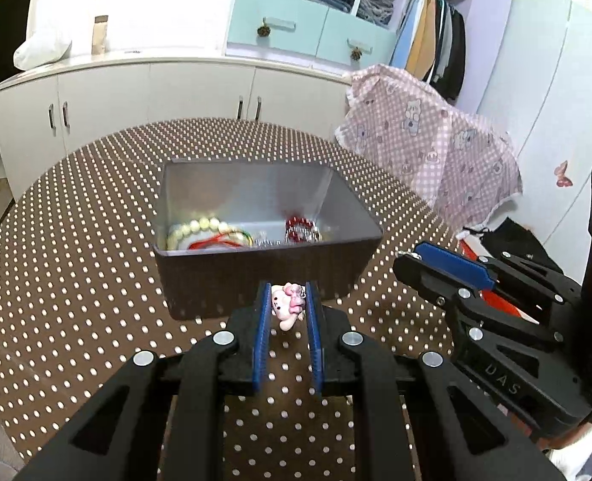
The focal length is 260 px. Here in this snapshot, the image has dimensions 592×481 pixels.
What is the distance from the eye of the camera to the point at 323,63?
91.4 cm

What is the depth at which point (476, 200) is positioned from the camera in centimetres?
91.4

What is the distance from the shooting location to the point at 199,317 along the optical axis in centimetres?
16.4

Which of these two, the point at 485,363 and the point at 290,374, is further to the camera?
the point at 290,374

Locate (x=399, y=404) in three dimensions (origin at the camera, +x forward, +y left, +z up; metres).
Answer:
(0.053, -0.026, -0.042)

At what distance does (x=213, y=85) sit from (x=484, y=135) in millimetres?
997

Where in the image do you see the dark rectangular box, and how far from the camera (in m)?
[270,271], 0.151 m

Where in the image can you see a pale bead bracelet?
(197, 229)

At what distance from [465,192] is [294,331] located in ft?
3.29

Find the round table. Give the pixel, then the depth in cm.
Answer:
(74, 258), 15.9 cm

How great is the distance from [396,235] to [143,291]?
26.5 centimetres

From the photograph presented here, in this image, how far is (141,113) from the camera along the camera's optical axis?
73.5 cm

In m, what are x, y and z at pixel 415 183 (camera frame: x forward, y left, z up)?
(0.763, -0.382, 0.175)

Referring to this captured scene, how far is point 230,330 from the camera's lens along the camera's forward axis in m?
0.09

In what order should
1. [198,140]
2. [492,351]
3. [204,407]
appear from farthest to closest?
[198,140] > [492,351] > [204,407]

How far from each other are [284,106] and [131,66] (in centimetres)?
59.8

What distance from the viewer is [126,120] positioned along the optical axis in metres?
0.72

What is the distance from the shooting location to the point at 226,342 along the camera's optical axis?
0.08 metres

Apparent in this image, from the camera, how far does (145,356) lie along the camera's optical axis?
0.07 meters

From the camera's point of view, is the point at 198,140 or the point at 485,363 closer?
the point at 485,363

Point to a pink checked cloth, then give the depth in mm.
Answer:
[427,152], 732 mm
